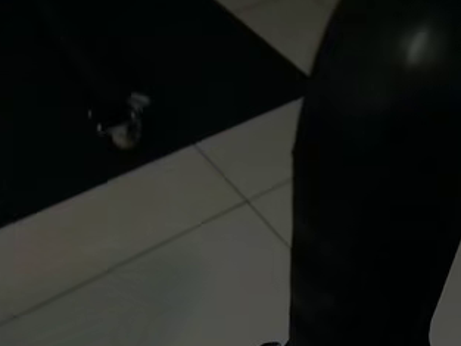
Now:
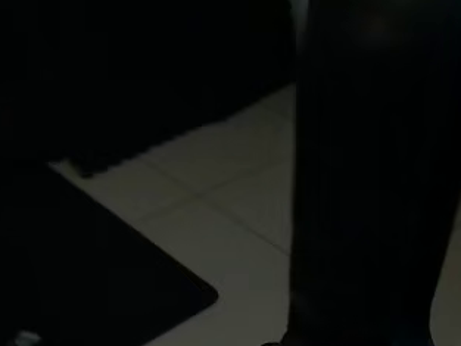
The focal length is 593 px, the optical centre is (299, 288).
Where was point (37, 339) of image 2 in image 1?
[146, 101]
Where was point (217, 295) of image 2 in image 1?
hidden
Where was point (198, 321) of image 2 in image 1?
[294, 107]
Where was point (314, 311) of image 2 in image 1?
on the gripper
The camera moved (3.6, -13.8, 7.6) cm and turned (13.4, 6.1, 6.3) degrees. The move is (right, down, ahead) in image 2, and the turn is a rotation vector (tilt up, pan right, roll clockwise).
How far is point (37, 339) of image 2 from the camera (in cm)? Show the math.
Match in image 1: (146, 101)
Lens distortion: small
Without the rotation = (146, 101) rotated by (-13.4, -6.1, -6.3) degrees = (72, 262)
Disparity in y = 262 - 339 = -77 px
Pixels from centre = 262 - 288 = -26 px
Depth = (focal length * move down - pixels from centre * move ahead) / disparity = (593 * (-13.8) - (-26) * 7.6) / (-77) = (-8183.4 - (-197.6)) / (-77) = -7985.8 / (-77) = 103.7 cm
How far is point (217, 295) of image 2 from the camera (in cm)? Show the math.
Match in image 1: hidden, so can't triangulate
Estimated depth: about 124.8 cm
